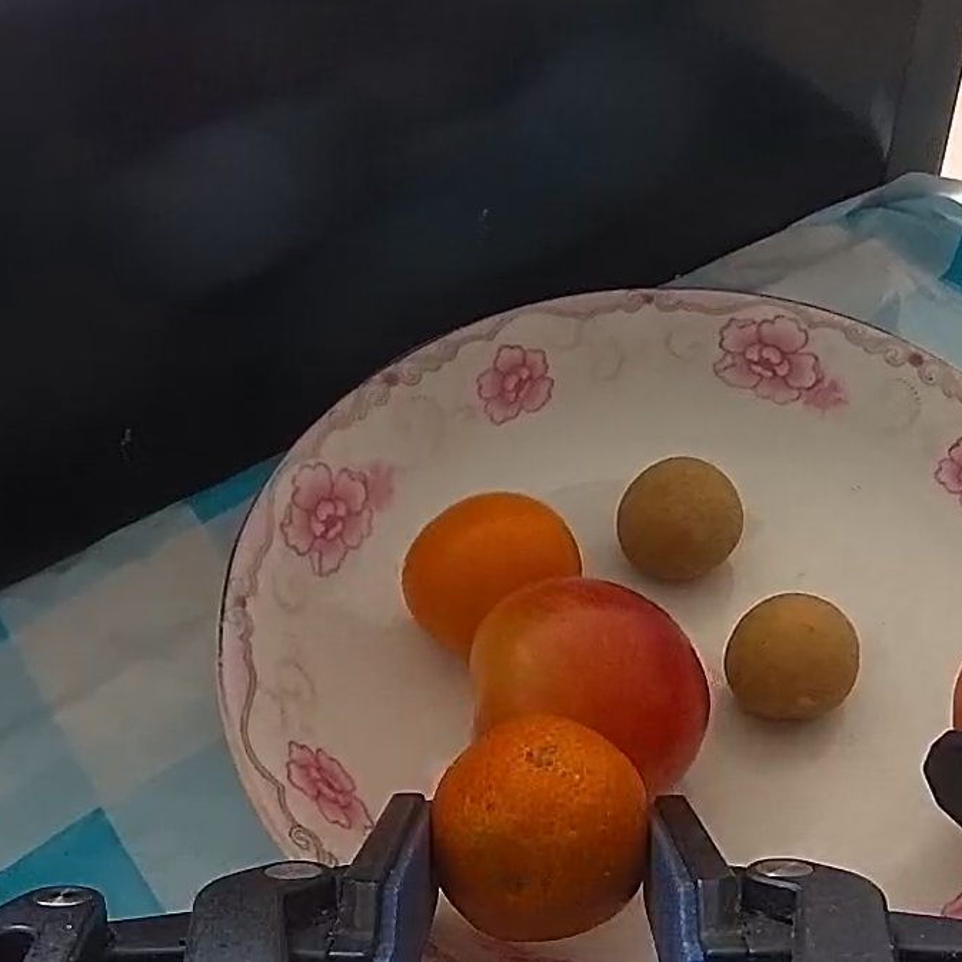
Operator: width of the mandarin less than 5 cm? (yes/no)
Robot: Yes
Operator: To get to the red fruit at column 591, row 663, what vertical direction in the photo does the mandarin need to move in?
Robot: Up
